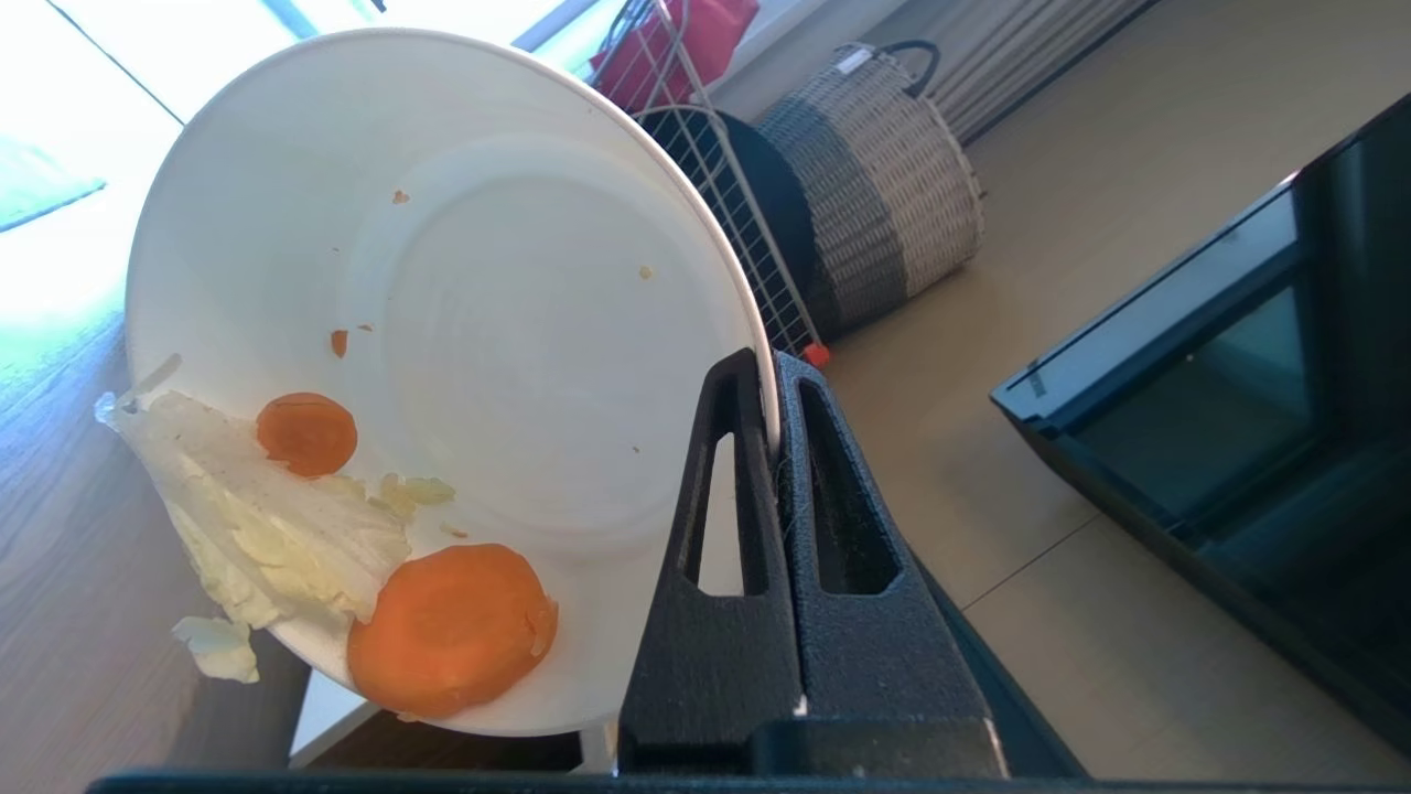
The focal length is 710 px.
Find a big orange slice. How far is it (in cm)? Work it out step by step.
Location: (452, 630)
Endpoints: (396, 570), (496, 699)
Size in the image = sqrt((496 - 396)**2 + (699 - 570)**2) = 163 px
Actual size ~ 3.5 cm
Depth = focal length * actual size / size in the image = 710 * 3.5 / 163 = 15.2 cm
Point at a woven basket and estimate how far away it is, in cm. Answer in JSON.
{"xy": [881, 167], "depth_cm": 101.5}
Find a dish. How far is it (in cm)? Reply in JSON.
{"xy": [464, 275], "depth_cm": 15.2}
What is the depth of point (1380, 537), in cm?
55.9
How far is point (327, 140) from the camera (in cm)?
13.0
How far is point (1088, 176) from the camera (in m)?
1.136
